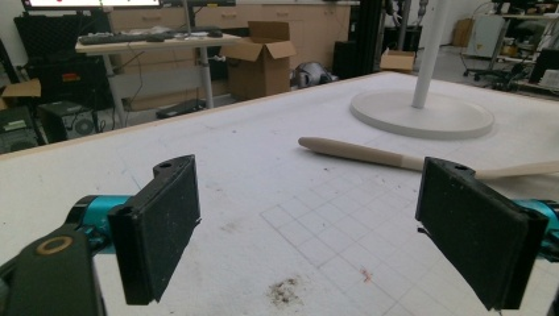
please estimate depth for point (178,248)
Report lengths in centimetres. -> 8.3 cm
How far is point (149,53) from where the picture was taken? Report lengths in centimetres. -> 202.8 cm
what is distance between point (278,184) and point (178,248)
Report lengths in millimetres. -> 204 mm
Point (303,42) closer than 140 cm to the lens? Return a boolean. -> False
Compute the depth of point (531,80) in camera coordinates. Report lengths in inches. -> 109.0 in
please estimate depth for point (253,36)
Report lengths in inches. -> 101.1 in
